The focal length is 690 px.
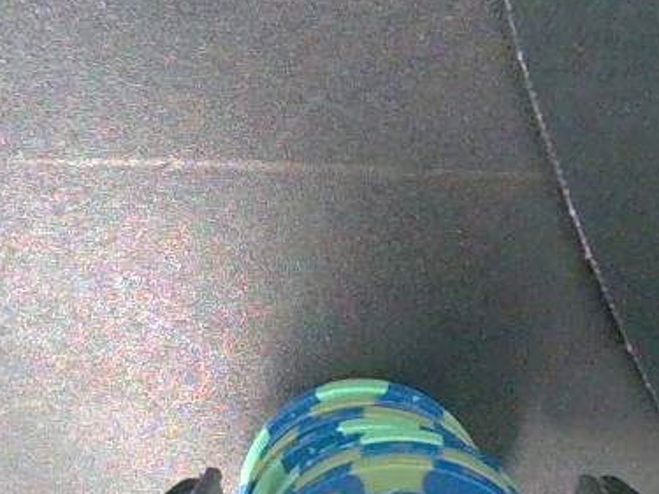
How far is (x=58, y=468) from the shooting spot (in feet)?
0.390

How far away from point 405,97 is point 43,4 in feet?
0.179

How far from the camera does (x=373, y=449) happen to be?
8.6 cm

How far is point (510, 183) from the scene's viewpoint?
101mm

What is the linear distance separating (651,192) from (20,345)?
0.102 m

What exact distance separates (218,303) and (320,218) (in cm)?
2.1

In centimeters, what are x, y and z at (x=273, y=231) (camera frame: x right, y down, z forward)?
(-0.8, -0.2, 10.7)

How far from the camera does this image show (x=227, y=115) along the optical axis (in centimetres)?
10.4

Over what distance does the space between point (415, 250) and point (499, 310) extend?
0.016 m

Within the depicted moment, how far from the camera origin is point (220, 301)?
4.33 inches

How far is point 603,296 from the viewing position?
10.3 centimetres

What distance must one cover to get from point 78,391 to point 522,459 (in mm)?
74

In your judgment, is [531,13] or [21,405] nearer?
[531,13]

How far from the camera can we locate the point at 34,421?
0.386ft

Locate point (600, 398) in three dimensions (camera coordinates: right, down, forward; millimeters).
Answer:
(43, 24, 106)

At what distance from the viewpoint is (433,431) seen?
9.2 centimetres

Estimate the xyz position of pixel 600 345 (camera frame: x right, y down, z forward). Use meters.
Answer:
(0.043, 0.015, 0.105)

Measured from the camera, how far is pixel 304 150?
104 millimetres

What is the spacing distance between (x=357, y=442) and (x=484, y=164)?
44 mm
